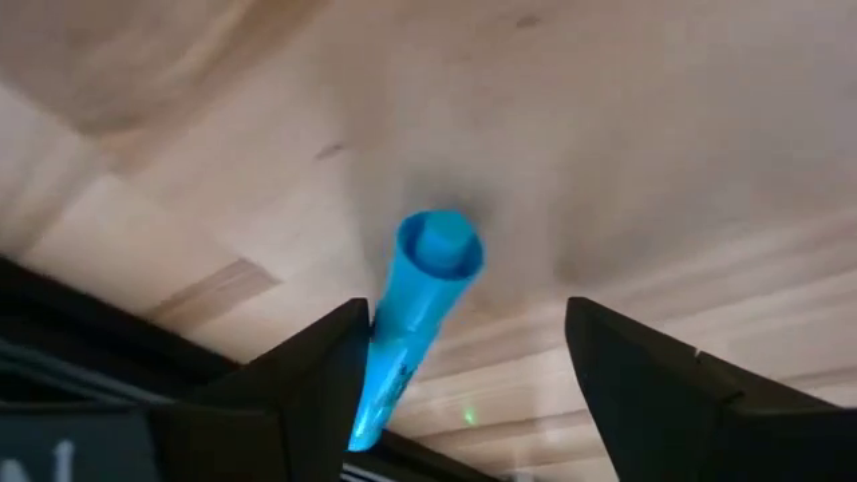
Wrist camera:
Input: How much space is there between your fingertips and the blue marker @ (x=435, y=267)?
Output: approx. 3.1 centimeters
